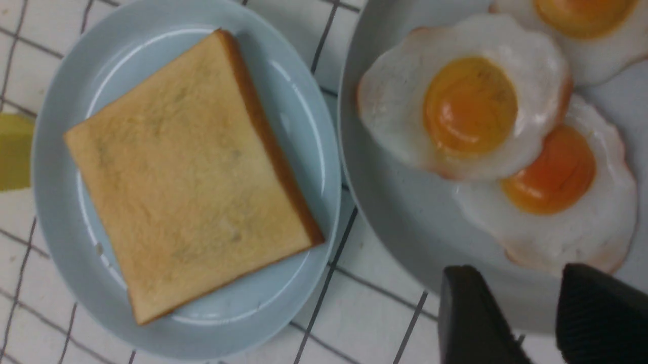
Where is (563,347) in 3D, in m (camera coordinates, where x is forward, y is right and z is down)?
(0.108, 0.054, 0.037)

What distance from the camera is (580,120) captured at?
0.204 m

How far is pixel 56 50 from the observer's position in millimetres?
289

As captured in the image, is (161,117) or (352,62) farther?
(161,117)

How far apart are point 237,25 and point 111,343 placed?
0.212 m

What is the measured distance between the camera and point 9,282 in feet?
1.036

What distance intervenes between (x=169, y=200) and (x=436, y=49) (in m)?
0.157

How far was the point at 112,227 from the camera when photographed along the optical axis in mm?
261

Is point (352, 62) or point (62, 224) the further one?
point (62, 224)

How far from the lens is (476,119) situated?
0.675ft

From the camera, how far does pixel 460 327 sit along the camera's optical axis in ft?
0.289

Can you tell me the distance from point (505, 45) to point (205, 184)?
161mm

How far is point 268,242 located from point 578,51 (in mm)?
168

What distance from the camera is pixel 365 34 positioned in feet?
0.726

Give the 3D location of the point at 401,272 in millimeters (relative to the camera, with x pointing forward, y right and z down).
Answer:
(238, 35, 43)

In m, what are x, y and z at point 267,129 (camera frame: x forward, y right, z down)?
(0.240, -0.035, -0.032)

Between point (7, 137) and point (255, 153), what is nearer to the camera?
point (255, 153)

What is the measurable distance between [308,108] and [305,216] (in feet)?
0.183

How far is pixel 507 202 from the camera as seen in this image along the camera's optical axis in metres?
0.213

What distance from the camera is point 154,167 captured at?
0.250m

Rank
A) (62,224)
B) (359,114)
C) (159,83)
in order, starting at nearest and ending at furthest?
(359,114) → (159,83) → (62,224)

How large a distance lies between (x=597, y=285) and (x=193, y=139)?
201 mm

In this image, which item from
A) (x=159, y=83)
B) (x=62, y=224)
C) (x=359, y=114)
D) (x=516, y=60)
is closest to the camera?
(x=516, y=60)
